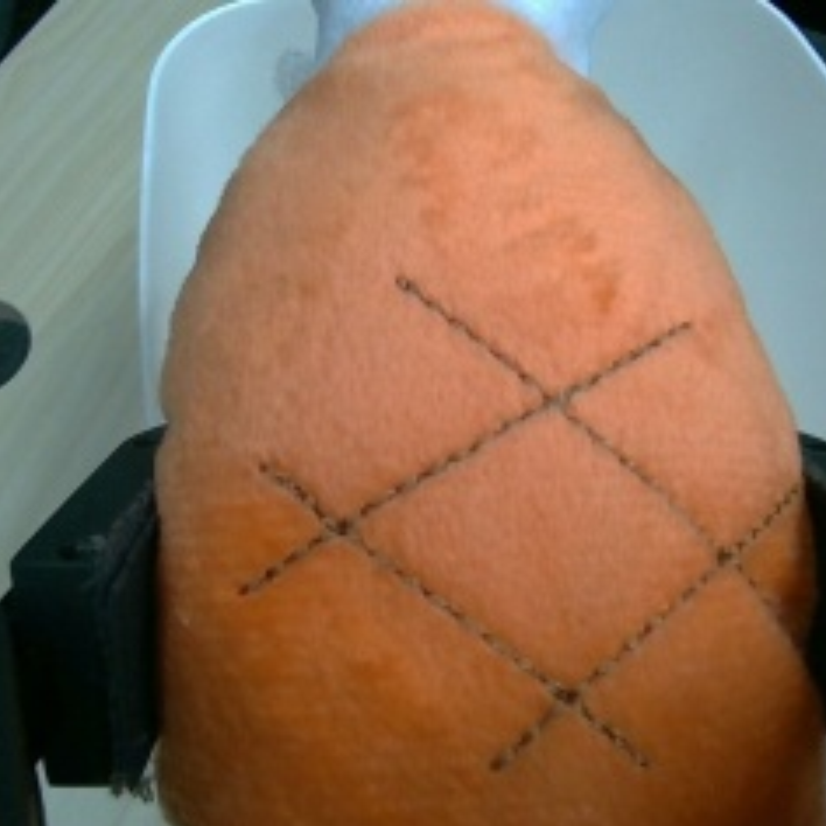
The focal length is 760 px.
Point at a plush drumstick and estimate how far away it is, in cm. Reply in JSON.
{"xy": [488, 565], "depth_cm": 6.5}
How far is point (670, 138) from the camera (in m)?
0.264
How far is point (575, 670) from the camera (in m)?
0.065
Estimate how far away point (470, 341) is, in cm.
6.7
